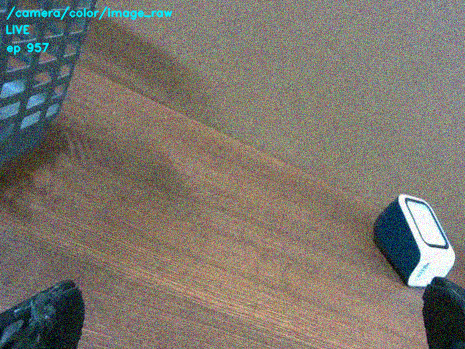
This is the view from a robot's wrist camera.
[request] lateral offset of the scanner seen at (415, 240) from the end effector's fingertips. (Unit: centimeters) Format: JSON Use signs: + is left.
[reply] {"left_cm": -23.1}
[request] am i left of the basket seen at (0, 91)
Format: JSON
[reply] {"answer": false}
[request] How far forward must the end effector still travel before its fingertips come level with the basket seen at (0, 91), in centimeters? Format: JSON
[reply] {"answer_cm": 17.5}
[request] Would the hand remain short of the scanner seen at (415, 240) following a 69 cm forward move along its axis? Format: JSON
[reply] {"answer": false}
